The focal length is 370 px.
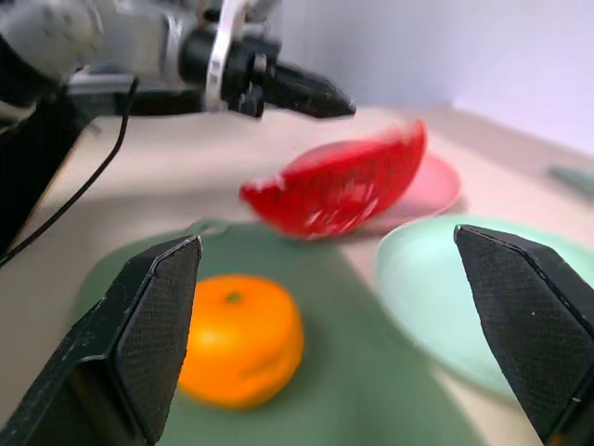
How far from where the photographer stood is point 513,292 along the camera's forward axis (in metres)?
0.076

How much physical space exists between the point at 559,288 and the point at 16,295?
335 millimetres

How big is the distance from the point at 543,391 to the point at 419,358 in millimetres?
170

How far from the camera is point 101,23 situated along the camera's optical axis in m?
0.250

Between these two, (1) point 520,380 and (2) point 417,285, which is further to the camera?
(2) point 417,285

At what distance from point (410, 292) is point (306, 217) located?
9.9cm

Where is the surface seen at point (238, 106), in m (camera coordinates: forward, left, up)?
(0.287, 0.042, 0.089)

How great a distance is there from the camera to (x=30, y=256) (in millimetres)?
315

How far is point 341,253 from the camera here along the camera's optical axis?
1.061 feet

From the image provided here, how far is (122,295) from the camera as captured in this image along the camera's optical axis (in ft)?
0.215

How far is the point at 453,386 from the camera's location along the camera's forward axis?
0.209 m

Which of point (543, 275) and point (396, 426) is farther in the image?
point (396, 426)

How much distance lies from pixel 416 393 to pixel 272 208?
0.547 feet

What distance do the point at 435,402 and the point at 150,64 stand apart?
0.295m

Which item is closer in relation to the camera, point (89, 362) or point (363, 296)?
point (89, 362)

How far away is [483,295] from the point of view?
3.48 inches

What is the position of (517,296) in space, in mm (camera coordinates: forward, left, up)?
(75, -46, -16)

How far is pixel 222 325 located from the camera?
6.91 inches

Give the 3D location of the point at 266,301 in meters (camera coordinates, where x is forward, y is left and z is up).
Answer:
(0.186, 0.013, -0.041)

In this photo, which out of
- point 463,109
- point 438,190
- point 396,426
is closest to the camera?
point 396,426

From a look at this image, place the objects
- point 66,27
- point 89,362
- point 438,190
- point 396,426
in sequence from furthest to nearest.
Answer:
1. point 438,190
2. point 66,27
3. point 396,426
4. point 89,362

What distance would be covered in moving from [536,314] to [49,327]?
0.284 meters

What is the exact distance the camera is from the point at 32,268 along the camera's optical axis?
301mm
